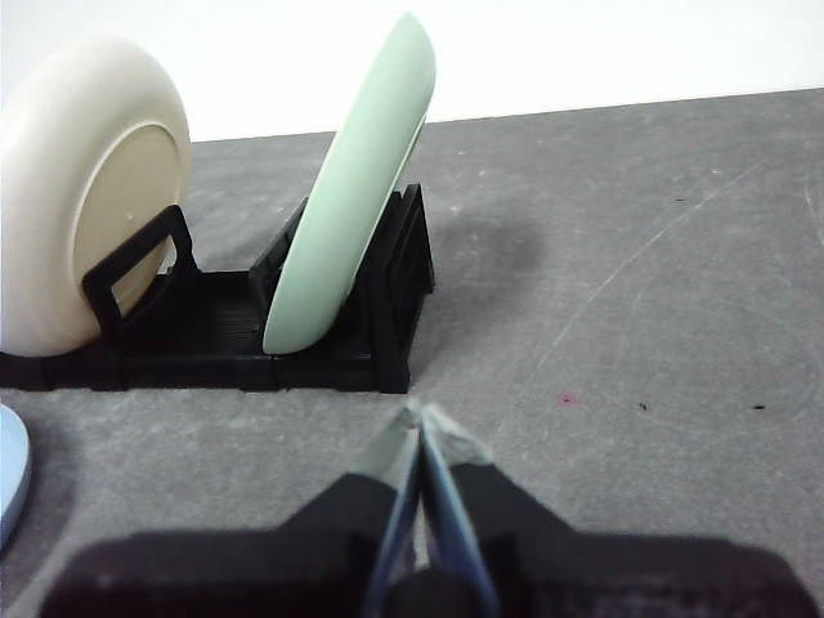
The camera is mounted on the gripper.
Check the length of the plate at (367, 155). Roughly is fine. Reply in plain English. Based on the photo, the length of the plate at (367, 155) is estimated at 7 inches.
